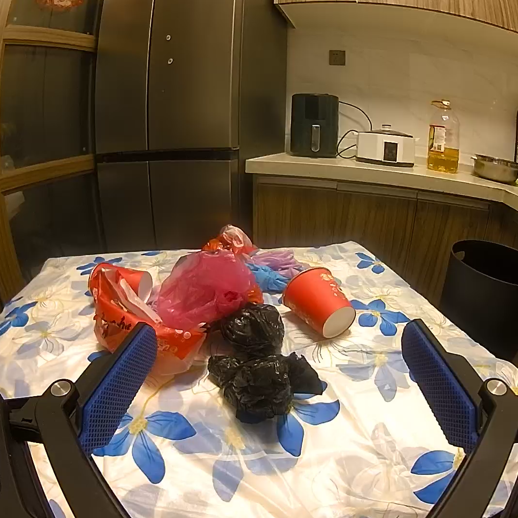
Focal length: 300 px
Report the depth value at the red paper cup at column 312, row 294. Answer in centimeters. Return JSON.
Answer: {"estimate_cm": 37.7}
Distance of the dark waste bin from the lens, in centimeters? Return JSON.
Answer: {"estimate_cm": 38.1}
Depth to the red bag at column 116, row 288, please. Answer in centimeters. Return JSON.
Answer: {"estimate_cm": 31.9}
How long is the red paper cup at column 312, row 294, in centimeters? Return JSON.
Answer: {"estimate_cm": 9.7}
Can you tell how far the pink plastic bag at column 207, row 285 is from the camera, in centimeters? Return JSON.
Answer: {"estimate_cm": 32.1}
